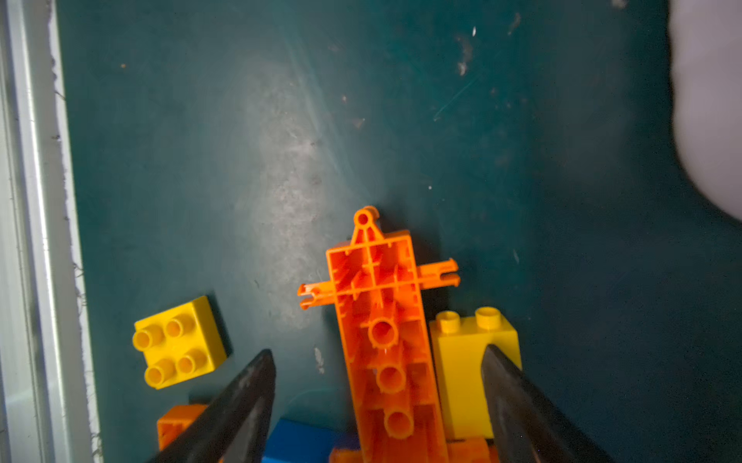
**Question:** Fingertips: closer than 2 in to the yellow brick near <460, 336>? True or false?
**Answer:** True.

